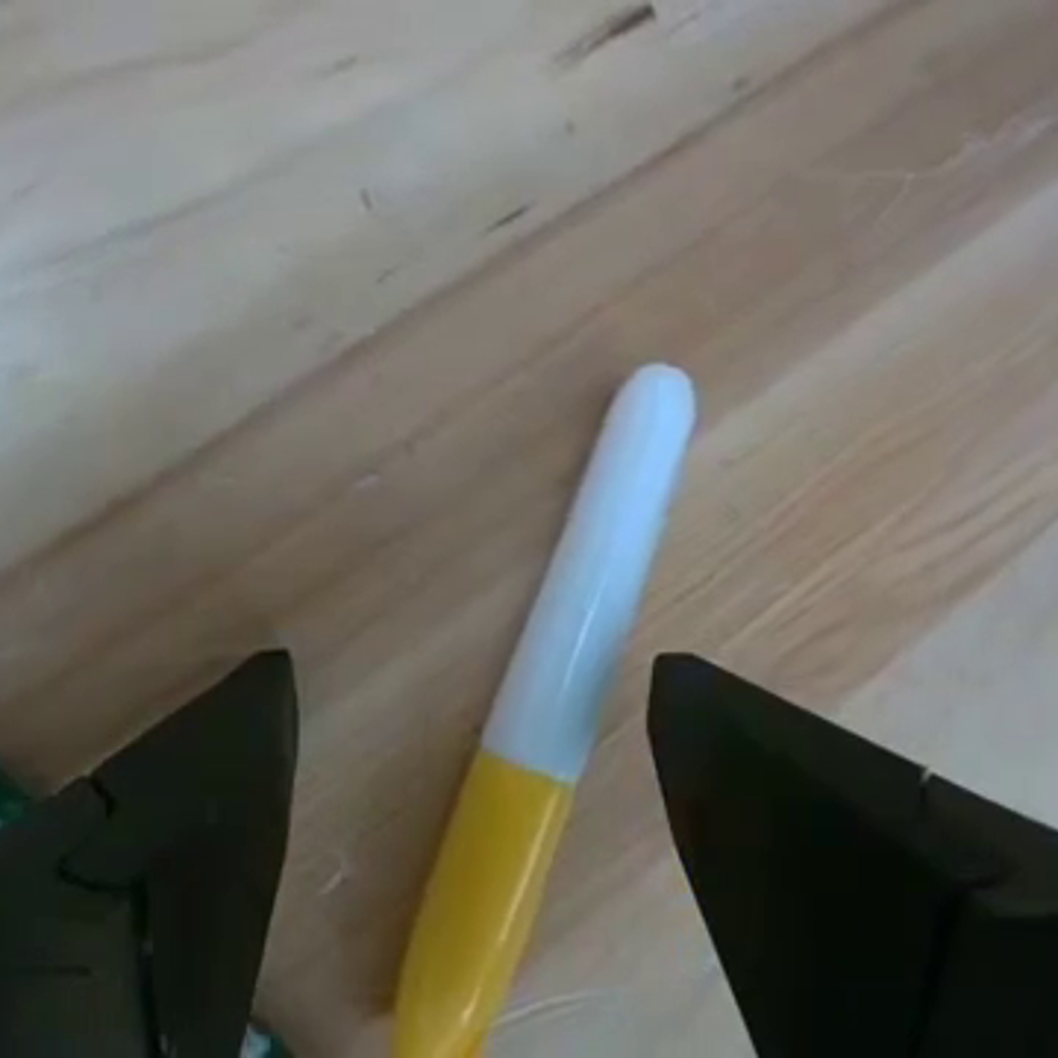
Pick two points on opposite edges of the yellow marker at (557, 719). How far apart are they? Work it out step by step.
Physical span ≈ 1.2 cm
Endpoints: (496, 699), (594, 732)
Apparent span = √((594 - 496)² + (732 - 699)²) = 103 px
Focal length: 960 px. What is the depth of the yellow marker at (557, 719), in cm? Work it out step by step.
Depth = focal length · physical span / apparent span = 960 · 1.2 / 103 = 11.2 cm
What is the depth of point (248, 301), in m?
0.10
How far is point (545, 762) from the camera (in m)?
0.11
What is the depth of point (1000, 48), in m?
0.13
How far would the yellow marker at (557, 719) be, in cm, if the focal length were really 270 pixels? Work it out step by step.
Depth = focal length · physical span / apparent span = 270 · 1.2 / 103 = 3.1 cm
